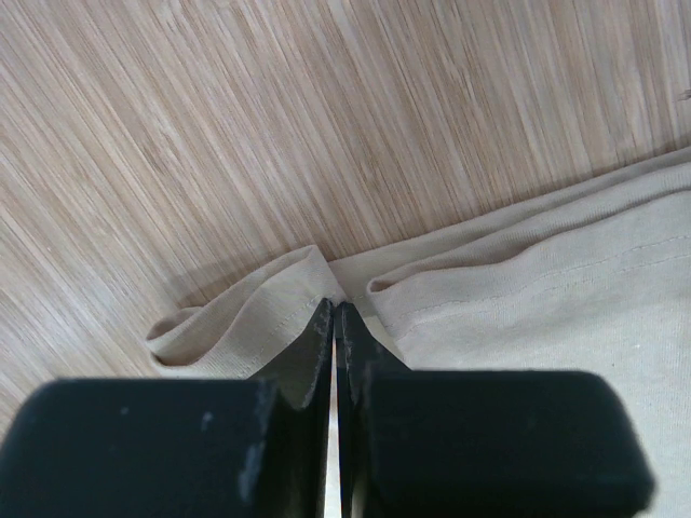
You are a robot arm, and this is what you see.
Judging by eye, pixel x=461, y=155 is 12.7 cm from the camera.
Pixel x=652, y=182 lies at a distance from pixel x=461, y=155 of about 5.5 cm.
Measured from the camera, pixel x=652, y=182 is 12.1 cm away.
Depth comparison of pixel x=203, y=256 and pixel x=183, y=24: the farther is pixel x=203, y=256.
